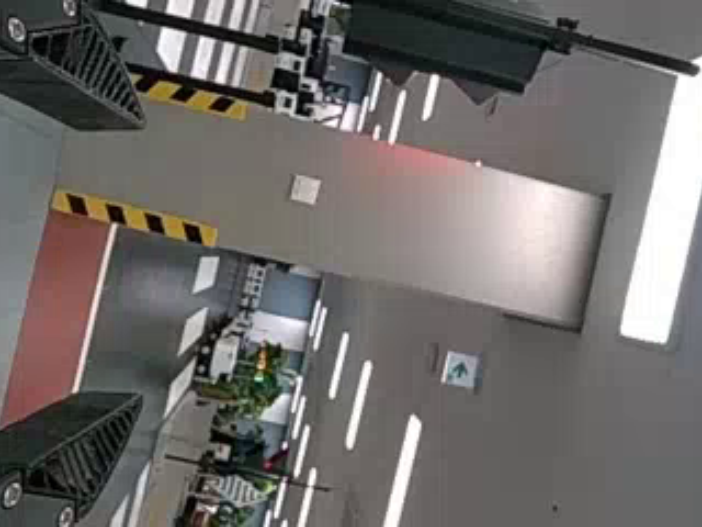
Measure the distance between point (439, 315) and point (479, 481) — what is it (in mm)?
1570

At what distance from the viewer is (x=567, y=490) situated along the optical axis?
2320 millimetres

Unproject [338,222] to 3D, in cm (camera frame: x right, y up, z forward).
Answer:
(-6.4, 19.7, 230.8)

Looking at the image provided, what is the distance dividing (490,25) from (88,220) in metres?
2.417

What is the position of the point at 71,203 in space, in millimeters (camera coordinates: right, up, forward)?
(-1315, 284, 2130)

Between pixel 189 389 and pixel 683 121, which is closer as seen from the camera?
pixel 683 121

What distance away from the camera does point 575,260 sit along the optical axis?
8.145ft

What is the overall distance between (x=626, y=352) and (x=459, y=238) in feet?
2.870

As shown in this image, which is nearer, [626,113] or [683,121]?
[683,121]

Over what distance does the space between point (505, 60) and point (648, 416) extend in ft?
4.919

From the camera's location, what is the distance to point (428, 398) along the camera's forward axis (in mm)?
4196

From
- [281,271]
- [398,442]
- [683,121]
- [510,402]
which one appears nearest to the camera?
[683,121]

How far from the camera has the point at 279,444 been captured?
790.7 centimetres

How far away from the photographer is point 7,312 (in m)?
1.898

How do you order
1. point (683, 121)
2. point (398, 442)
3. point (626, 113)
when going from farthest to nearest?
point (398, 442) > point (626, 113) > point (683, 121)

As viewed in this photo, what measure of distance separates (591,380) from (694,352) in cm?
54.9

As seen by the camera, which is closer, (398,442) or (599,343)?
(599,343)

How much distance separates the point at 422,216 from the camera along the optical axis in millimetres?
2371

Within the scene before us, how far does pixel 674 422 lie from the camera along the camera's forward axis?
1.853m

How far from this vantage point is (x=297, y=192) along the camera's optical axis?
7.478 feet

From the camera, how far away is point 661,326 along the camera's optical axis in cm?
200.1

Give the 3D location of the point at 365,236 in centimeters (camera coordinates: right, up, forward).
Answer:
(6.4, 13.4, 232.6)

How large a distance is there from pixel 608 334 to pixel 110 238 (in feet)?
9.185
